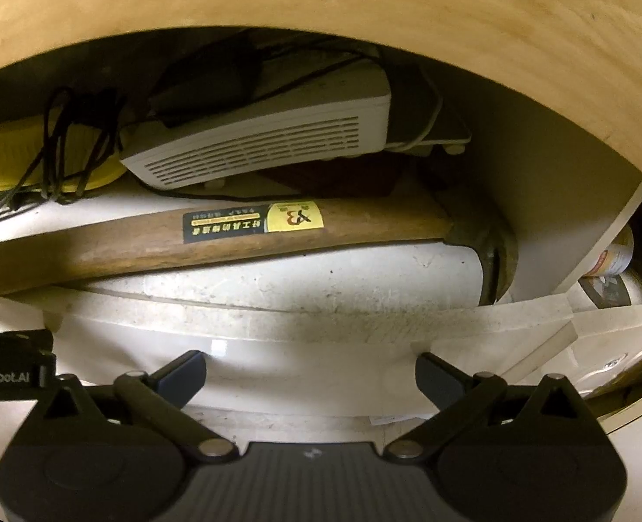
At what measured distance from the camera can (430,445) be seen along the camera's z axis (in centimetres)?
5.5

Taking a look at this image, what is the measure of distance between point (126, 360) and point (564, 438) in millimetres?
168

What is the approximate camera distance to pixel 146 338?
0.117 m

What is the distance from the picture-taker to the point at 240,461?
0.162 ft

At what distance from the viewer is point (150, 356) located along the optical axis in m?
0.125

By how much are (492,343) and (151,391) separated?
131 mm

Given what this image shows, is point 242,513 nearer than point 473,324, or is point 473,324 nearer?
point 242,513

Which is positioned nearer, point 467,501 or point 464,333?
point 467,501

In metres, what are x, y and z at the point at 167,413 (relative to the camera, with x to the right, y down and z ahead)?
(-0.036, 0.035, 0.064)

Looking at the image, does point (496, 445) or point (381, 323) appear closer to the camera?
point (496, 445)

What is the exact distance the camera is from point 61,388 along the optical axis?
0.061m

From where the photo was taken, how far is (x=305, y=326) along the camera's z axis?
0.119 meters

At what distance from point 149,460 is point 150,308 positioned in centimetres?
8.5

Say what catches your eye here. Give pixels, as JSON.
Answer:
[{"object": "hammer", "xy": [234, 244]}, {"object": "white plastic box", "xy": [268, 144]}]

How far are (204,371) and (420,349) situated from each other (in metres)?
0.087

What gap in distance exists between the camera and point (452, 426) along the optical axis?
61 mm

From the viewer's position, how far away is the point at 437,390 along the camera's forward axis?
10.6 centimetres

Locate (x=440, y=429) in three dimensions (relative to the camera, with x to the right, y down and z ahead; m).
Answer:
(0.026, 0.036, 0.060)
